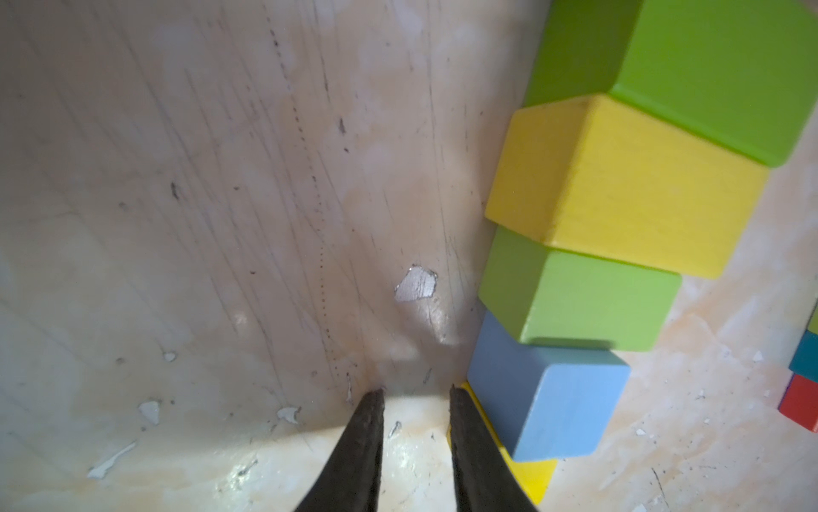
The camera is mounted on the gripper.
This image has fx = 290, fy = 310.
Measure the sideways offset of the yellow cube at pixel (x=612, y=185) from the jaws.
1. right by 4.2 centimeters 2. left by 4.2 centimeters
1
